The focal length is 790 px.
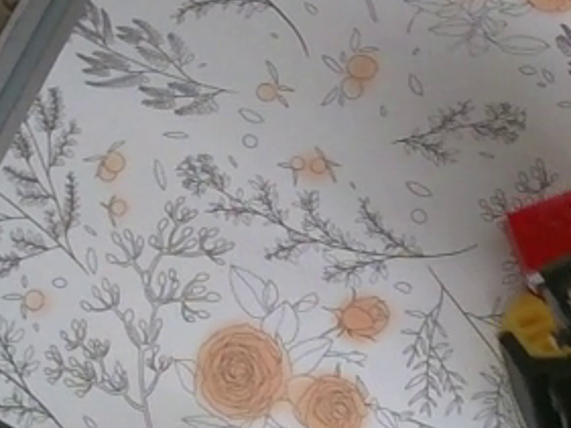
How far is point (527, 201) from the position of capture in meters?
0.322

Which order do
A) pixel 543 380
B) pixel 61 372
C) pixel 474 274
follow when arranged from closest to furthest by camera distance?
pixel 543 380
pixel 474 274
pixel 61 372

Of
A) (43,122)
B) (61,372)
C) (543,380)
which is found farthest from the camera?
(43,122)

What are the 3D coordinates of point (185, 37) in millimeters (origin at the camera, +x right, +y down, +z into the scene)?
(-44, -78, 361)

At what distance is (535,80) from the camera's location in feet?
1.085

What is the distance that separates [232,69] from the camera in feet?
1.163

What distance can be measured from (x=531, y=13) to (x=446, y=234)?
0.102m

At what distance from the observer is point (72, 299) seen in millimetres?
349

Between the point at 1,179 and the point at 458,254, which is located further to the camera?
the point at 1,179

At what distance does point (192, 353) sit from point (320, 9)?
16.0cm

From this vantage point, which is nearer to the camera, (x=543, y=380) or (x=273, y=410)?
(x=543, y=380)

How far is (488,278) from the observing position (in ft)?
1.049

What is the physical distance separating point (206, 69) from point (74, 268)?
0.344ft

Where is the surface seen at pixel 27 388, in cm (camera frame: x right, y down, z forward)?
(-11.1, 7.6, 34.5)

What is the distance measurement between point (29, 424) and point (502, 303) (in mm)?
208

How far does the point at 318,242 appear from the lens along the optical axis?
0.335m

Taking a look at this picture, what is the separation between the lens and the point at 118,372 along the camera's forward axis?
1.114 ft

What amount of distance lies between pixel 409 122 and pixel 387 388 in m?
0.112

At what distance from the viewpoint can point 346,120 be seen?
342 mm

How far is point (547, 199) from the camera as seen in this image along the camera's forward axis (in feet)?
0.973

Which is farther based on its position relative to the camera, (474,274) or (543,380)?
(474,274)

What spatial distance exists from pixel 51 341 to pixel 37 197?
2.54 inches

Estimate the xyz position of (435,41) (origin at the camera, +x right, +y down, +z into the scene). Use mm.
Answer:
(65, -74, 341)
